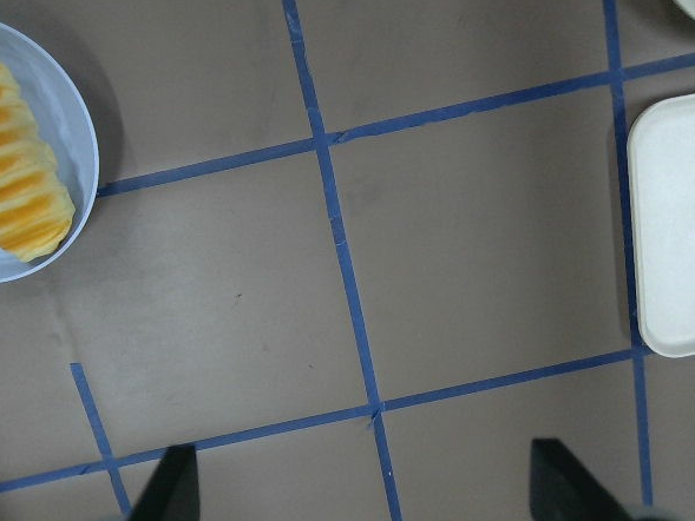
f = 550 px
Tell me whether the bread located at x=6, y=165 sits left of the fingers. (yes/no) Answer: yes
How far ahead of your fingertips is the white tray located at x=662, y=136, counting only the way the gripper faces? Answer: around 29.2 cm
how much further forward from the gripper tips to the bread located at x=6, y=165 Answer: around 24.0 cm
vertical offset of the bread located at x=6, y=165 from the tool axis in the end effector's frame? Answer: 10.2 cm up
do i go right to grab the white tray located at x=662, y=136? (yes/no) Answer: yes
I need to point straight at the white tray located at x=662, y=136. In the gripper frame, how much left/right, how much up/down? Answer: 26.5 cm to the right, 13.0 cm up
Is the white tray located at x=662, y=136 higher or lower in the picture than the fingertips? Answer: higher
